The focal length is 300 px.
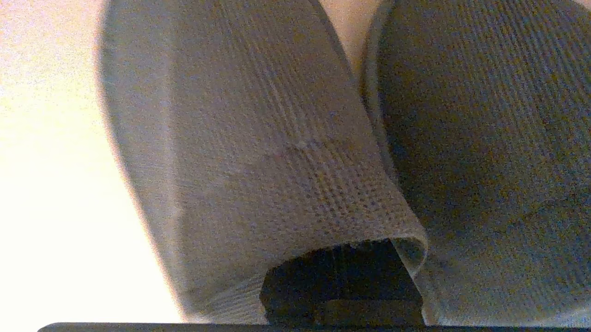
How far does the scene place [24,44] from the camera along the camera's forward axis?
0.458ft

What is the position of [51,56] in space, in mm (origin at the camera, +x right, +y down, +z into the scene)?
(-120, -54, 143)

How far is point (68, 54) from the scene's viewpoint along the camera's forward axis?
0.144 metres

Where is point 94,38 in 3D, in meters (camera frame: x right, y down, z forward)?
(-0.099, -0.063, 0.144)

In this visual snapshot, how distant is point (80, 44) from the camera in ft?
0.471

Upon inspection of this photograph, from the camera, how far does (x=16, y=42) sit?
13.9 centimetres

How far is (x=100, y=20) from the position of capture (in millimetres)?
141

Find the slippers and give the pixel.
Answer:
(258,152)

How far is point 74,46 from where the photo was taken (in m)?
0.143

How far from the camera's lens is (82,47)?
0.474 ft

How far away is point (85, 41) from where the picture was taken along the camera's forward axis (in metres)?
0.143
